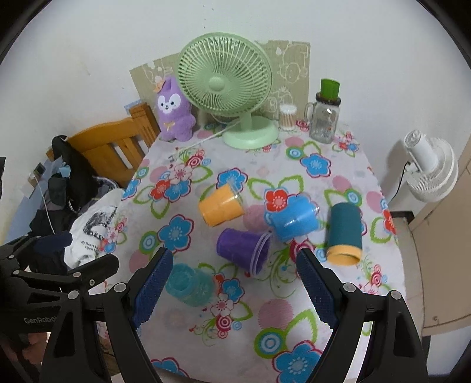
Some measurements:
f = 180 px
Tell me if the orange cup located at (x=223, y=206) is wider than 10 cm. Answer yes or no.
No.

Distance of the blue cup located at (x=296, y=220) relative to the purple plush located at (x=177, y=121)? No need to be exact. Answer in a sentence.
That's roughly 47 cm.

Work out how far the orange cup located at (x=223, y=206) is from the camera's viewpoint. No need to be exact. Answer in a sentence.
The orange cup located at (x=223, y=206) sits about 33 cm away.

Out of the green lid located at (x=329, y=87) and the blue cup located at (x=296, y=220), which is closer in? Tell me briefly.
Closer: the blue cup

